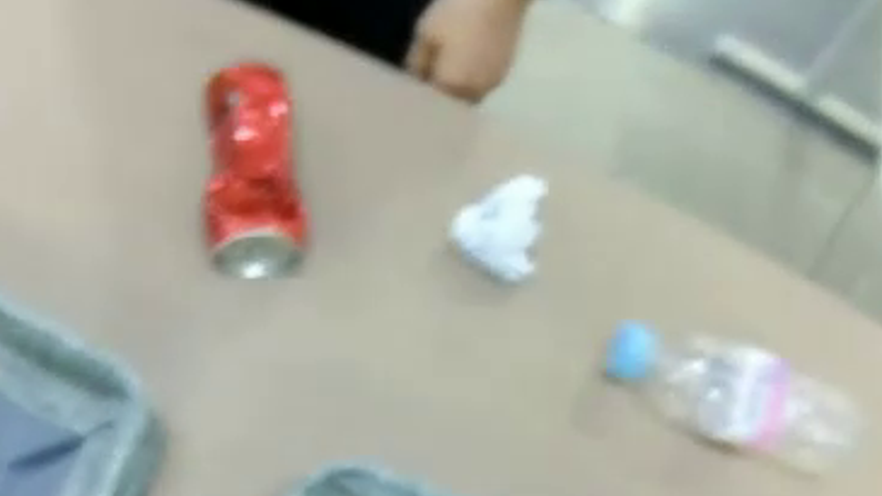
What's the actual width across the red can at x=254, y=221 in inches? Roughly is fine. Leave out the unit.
2
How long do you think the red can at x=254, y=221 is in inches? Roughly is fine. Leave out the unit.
5
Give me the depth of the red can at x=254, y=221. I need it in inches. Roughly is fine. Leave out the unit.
19
